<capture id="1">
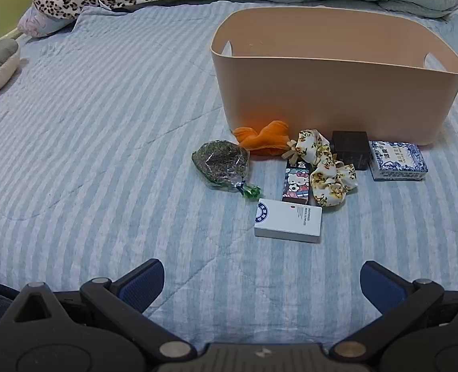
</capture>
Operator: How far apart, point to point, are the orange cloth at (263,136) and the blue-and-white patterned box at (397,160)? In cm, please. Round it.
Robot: I get 15 cm.
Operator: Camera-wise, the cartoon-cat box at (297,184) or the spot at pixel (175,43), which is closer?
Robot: The cartoon-cat box at (297,184) is in front.
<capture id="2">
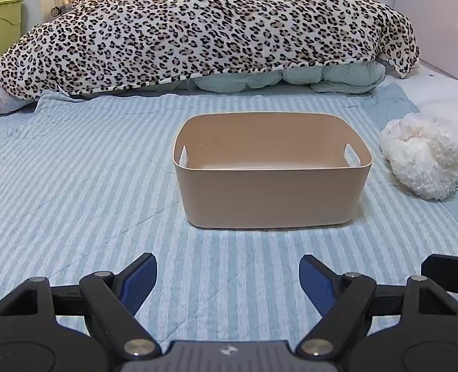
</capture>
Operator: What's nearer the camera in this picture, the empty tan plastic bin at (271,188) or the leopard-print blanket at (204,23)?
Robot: The empty tan plastic bin, I think.
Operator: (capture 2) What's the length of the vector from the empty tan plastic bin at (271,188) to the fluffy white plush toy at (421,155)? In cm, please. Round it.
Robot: ~34 cm
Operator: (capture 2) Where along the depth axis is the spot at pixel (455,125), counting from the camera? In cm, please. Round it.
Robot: The depth is 66 cm.
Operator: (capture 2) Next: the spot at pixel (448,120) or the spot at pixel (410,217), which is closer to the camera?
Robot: The spot at pixel (410,217) sits closer.
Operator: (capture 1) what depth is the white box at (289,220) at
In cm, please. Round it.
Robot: 27 cm or so.
